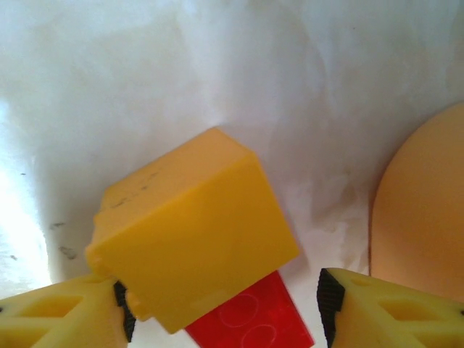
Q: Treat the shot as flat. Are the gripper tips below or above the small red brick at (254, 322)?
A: above
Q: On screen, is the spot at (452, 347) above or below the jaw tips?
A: below
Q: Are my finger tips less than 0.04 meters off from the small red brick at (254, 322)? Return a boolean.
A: true
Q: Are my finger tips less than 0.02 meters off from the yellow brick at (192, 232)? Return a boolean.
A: false
